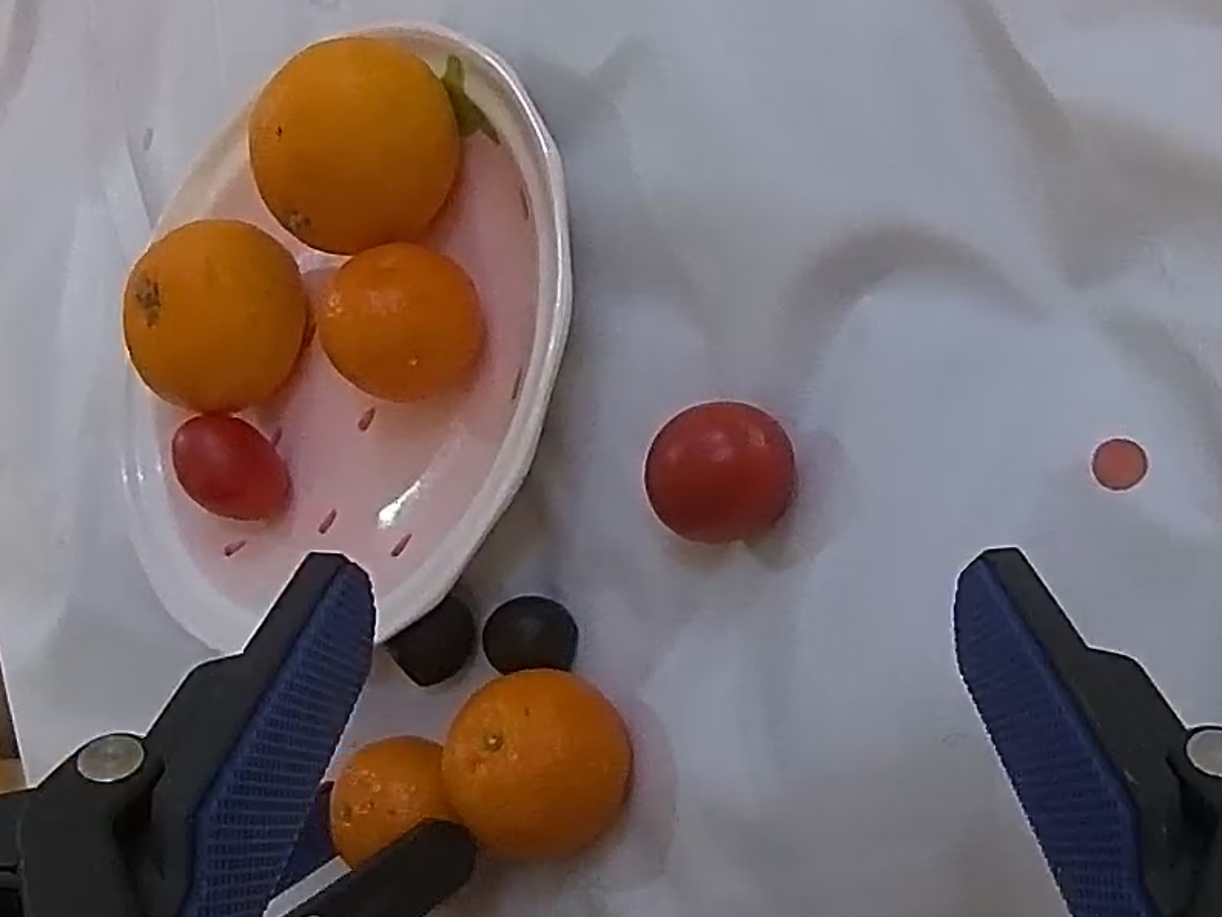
Which direction should a lid resting on the red fruit at (721, 464) be shifted in the image to cover the dark small fruit at (533, 631) instead, left or right?
=> Left.
Would sliding the red fruit at (721, 464) a little leftward in the image bring it nearer to the dark small fruit at (533, 631)?
=> Yes.
If the camera rolled a half turn around its lens axis, which side of the image would the plate at (406, 492) be on, right or left?
=> Right.
